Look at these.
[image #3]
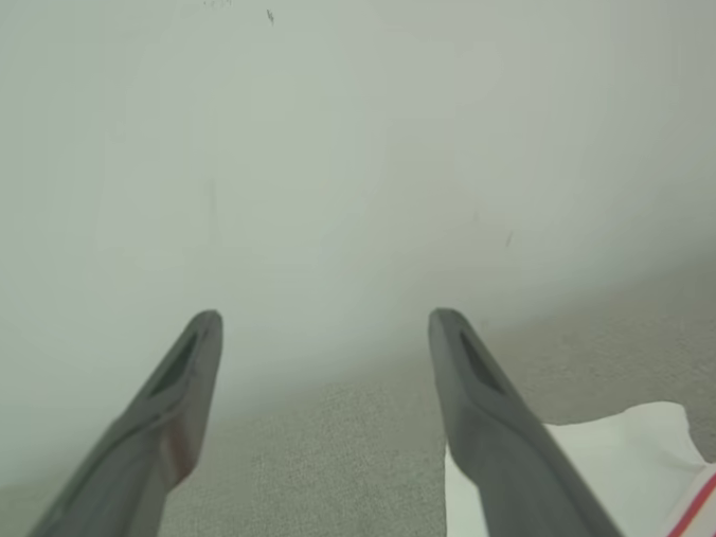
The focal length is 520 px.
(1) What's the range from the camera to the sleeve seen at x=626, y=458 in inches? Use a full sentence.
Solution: Along the camera's viewing axis, the sleeve seen at x=626, y=458 is 10.9 inches out.
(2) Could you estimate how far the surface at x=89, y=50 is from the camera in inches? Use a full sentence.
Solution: The photo places the surface at x=89, y=50 at a depth of 15.0 inches.
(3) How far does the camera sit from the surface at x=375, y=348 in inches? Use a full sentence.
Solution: In camera coordinates, the surface at x=375, y=348 has a depth of 21.4 inches.
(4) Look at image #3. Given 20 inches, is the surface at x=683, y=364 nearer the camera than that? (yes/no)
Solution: Yes.
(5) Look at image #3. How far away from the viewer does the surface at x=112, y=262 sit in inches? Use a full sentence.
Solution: The surface at x=112, y=262 appears at a camera distance of 17.2 inches.
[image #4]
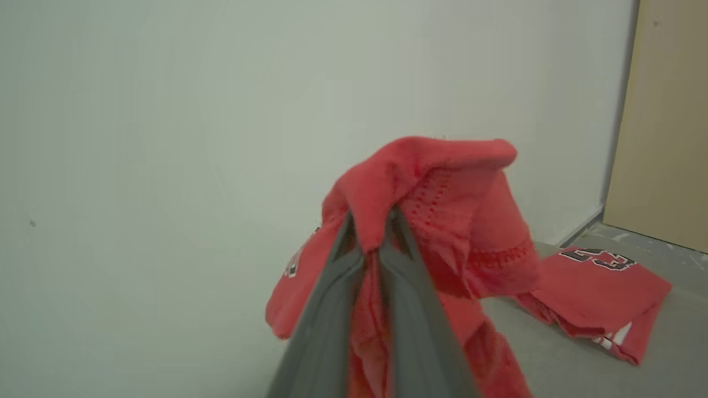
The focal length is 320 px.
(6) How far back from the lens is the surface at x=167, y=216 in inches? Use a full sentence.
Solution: The distance from the camera to the surface at x=167, y=216 is 15.0 inches.
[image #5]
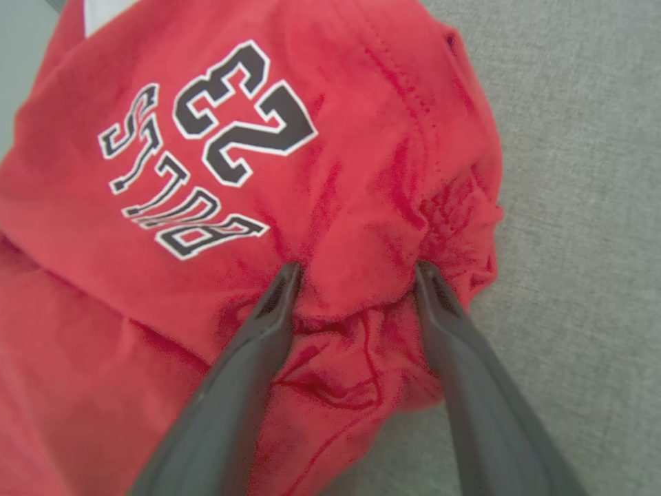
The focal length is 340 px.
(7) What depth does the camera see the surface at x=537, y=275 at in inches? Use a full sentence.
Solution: The estimated depth of the surface at x=537, y=275 from the camera is 3.7 inches.
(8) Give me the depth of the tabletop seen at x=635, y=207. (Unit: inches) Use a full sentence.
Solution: The camera sees the tabletop seen at x=635, y=207 at a depth of 3.7 inches.
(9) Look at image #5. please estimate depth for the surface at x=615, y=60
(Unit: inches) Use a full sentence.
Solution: The camera is separated from the surface at x=615, y=60 by 4.4 inches.
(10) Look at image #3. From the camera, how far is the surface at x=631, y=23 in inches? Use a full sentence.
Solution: The camera is separated from the surface at x=631, y=23 by 19.4 inches.
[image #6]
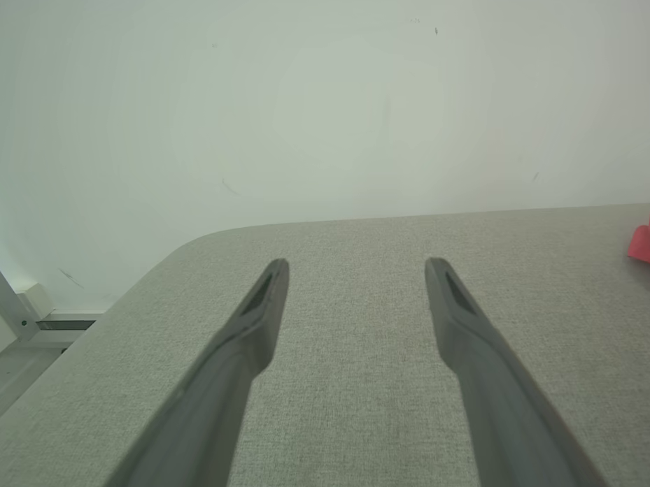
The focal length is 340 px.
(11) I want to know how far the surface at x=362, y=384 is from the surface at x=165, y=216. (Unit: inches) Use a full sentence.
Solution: The actual distance between the surface at x=362, y=384 and the surface at x=165, y=216 is close to 25.0 inches.
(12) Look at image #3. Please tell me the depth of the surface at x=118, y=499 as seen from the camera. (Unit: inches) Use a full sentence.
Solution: The distance from the camera to the surface at x=118, y=499 comes out to 2.5 inches.
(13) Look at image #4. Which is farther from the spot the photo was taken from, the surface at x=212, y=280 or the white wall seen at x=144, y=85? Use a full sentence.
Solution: Of the surface at x=212, y=280 and the white wall seen at x=144, y=85, the one with the larger depth is the surface at x=212, y=280.
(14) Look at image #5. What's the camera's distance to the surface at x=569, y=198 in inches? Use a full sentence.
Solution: The surface at x=569, y=198 sits 3.9 inches from the camera.
